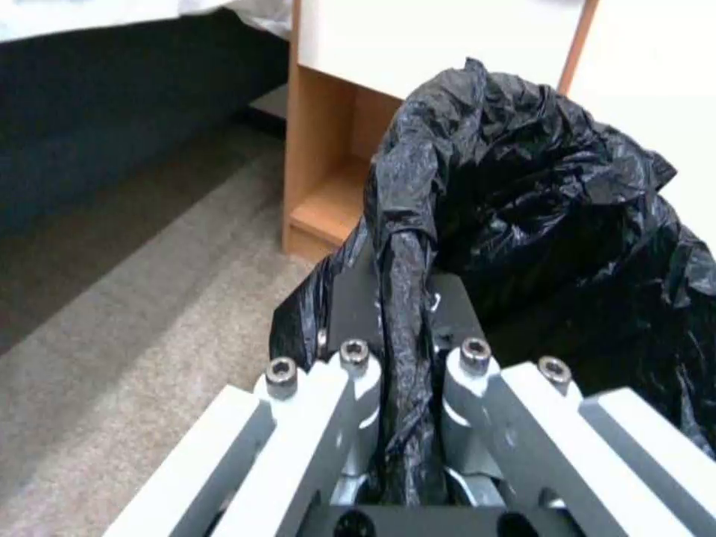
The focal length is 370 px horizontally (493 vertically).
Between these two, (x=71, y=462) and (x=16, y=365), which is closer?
(x=71, y=462)

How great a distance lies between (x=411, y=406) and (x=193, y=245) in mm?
684

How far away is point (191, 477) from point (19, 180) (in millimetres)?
406

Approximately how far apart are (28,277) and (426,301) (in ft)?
2.36

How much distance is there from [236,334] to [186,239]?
225 millimetres

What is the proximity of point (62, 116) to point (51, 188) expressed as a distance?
0.06 m

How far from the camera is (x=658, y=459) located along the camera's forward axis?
6.5cm

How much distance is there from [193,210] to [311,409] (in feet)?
2.54

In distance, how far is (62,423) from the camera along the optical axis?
1.439 feet

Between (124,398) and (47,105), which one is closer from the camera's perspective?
(47,105)

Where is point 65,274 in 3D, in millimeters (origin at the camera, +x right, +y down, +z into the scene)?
(-482, 8, 594)

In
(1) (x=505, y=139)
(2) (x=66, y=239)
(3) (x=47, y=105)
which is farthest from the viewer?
(2) (x=66, y=239)

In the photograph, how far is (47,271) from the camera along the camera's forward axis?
0.59 meters

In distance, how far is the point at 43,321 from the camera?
0.53m

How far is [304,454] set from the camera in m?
0.07

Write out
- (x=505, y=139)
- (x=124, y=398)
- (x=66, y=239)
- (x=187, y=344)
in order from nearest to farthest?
1. (x=505, y=139)
2. (x=124, y=398)
3. (x=187, y=344)
4. (x=66, y=239)

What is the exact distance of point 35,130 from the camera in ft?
1.11

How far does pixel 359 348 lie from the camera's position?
94 millimetres

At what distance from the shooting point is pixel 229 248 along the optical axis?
2.297ft

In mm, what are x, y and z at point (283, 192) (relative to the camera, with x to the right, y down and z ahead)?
(-177, -135, 868)

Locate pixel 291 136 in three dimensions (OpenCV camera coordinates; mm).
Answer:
(-113, -168, 625)

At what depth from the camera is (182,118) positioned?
51.2cm

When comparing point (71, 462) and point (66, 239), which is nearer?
point (71, 462)
